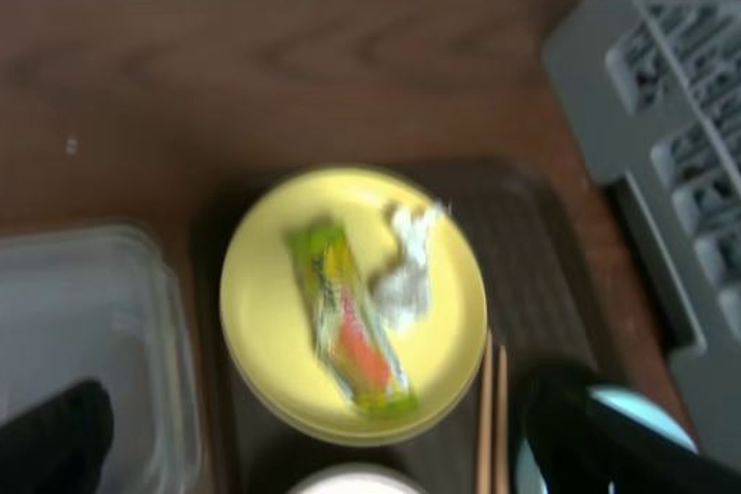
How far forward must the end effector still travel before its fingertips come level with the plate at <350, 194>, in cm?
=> 25.4 cm
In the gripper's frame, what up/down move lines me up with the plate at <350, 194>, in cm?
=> 5.1 cm down
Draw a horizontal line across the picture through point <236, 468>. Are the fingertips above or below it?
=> Above
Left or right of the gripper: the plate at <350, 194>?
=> Right
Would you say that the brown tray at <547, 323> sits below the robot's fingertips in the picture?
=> No
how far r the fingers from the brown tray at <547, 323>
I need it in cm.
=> 31.8 cm
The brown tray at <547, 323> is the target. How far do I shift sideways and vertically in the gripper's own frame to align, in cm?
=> 17.9 cm right / 14.4 cm down
